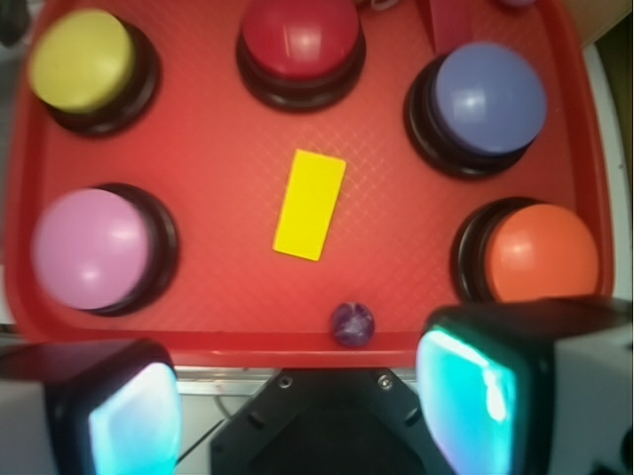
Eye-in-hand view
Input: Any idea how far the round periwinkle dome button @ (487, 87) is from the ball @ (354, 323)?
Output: approximately 15.7 centimetres
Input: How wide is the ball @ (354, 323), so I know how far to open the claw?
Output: approximately 2.4 centimetres
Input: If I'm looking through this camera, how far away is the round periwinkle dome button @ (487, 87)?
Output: approximately 18.2 centimetres
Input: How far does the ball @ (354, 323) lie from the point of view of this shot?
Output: approximately 18.5 centimetres
